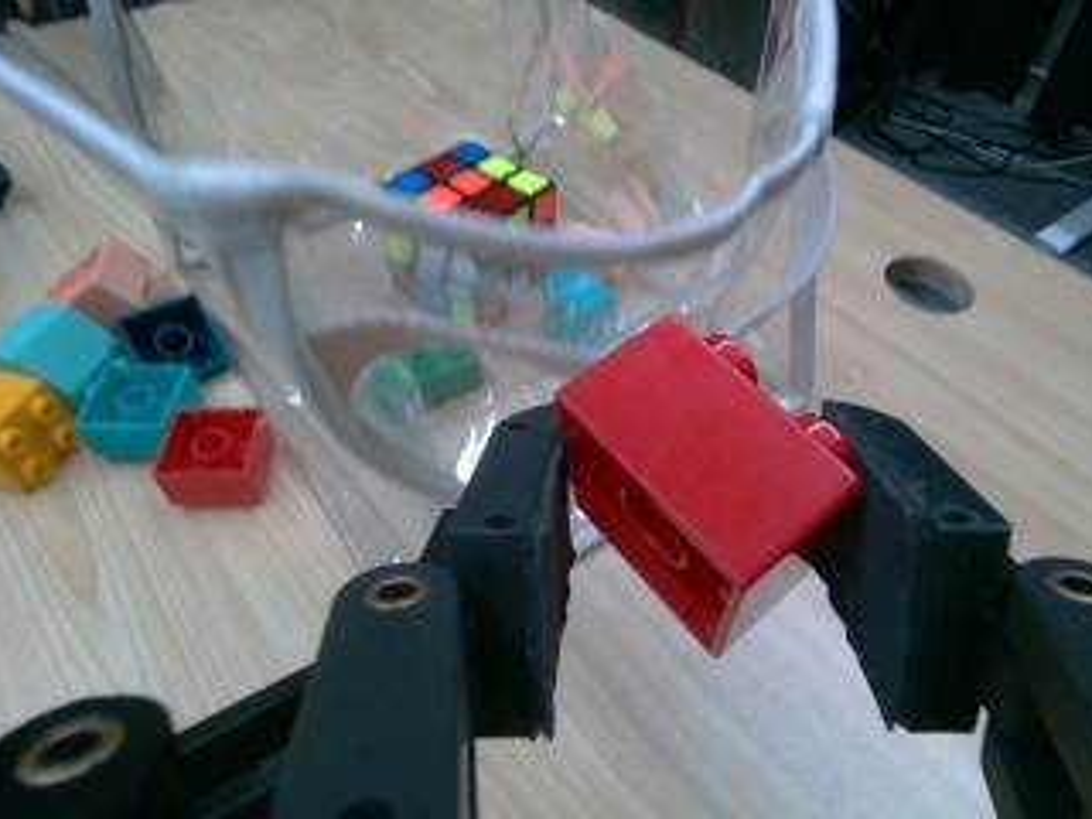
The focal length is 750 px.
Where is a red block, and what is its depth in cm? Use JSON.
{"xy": [711, 486], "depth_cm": 8.3}
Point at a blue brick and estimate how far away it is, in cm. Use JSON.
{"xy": [52, 346], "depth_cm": 28.6}
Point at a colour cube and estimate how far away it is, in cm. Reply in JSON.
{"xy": [520, 203], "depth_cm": 32.5}
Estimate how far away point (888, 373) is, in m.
0.359
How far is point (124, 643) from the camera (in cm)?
24.1
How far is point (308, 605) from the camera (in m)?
0.256
